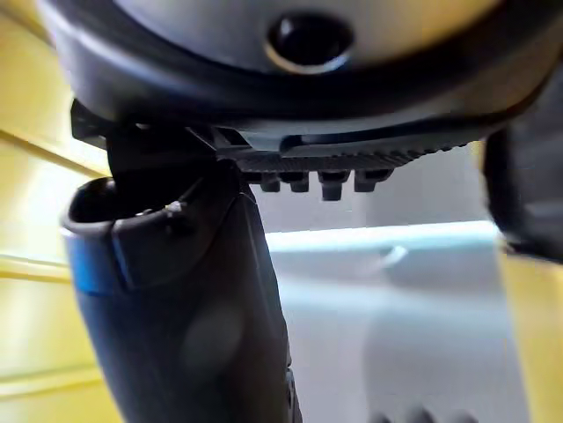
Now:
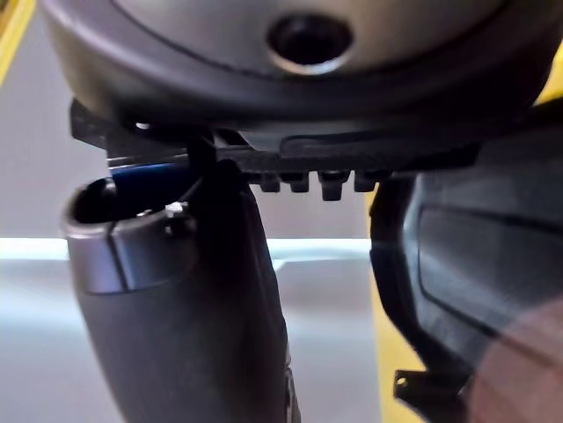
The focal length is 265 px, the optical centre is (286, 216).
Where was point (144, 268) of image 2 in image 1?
on the gripper
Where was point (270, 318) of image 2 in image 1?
on the gripper
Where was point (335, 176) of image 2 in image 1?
on the gripper
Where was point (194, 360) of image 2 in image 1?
on the gripper
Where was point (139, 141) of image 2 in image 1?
on the gripper
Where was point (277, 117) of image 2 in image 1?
on the gripper
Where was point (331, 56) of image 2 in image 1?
on the gripper
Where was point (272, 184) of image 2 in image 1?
on the gripper
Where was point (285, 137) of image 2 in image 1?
on the gripper
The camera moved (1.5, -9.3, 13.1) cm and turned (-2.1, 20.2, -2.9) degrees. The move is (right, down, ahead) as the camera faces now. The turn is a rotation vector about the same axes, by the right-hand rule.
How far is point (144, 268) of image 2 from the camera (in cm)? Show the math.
Same point in image 1: it moves with the camera, so can't triangulate
Depth ≈ 5.0 cm
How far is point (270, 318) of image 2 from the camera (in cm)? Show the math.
Same point in image 1: it moves with the camera, so can't triangulate
Depth ≈ 7.7 cm
